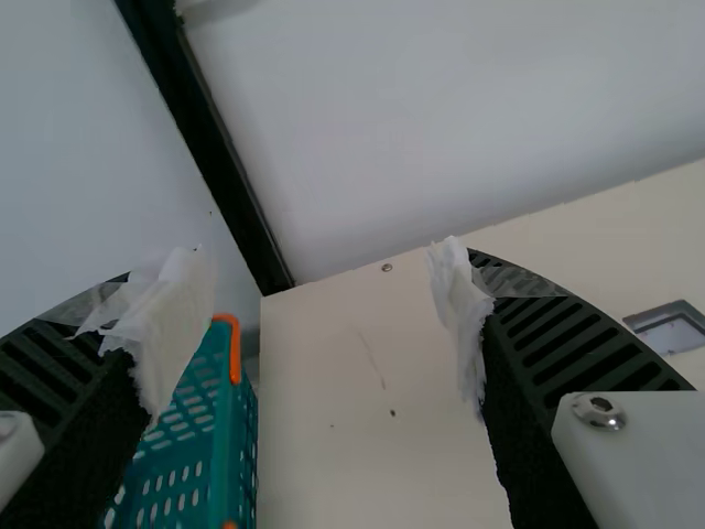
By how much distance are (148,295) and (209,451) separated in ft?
1.803

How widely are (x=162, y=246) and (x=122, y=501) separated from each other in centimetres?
32.4

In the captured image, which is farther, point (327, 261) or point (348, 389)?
point (327, 261)

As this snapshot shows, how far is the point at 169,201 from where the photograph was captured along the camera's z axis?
53.1cm

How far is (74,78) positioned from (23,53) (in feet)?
0.150

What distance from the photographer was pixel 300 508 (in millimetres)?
346

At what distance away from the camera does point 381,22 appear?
458 mm

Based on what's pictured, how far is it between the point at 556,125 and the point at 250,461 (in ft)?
1.745

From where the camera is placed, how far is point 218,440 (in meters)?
0.338

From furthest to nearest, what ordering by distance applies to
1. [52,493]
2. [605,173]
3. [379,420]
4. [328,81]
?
1. [605,173]
2. [328,81]
3. [379,420]
4. [52,493]

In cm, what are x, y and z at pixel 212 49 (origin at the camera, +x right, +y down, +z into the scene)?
(-14.8, -22.0, 45.0)

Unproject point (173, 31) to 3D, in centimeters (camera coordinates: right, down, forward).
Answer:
(-17.1, -21.5, 40.5)

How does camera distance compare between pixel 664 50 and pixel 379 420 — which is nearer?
pixel 379 420

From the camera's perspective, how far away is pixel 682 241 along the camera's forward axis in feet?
1.527

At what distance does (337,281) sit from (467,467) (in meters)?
0.281

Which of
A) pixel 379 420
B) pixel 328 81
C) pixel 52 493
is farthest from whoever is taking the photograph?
pixel 328 81

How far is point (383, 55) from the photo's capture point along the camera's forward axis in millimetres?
478

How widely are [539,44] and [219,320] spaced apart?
483 mm

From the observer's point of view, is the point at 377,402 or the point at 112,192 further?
the point at 112,192

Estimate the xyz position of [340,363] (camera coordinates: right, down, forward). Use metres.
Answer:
(-0.012, 0.111, 0.452)

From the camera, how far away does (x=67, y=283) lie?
1.882 feet

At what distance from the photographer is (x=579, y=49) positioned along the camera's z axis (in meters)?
0.506

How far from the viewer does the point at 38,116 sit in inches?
18.01
